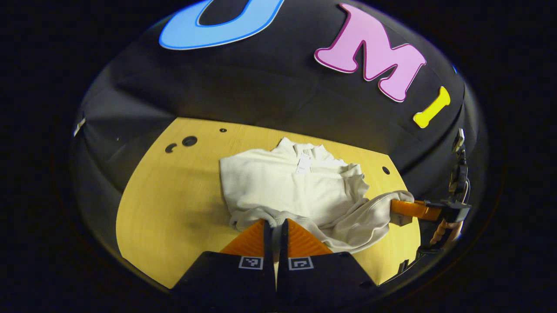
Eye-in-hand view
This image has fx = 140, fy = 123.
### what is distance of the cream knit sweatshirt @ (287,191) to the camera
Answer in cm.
About 33.9 centimetres from the camera.

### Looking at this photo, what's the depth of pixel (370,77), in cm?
Around 24.3 centimetres.

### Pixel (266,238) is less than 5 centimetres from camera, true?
Nope

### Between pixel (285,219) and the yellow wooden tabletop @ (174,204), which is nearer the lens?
Pretty sure it's pixel (285,219).

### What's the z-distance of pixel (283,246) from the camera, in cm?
Roughly 8.5 centimetres from the viewpoint.

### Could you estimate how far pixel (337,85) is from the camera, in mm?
About 300 millimetres.

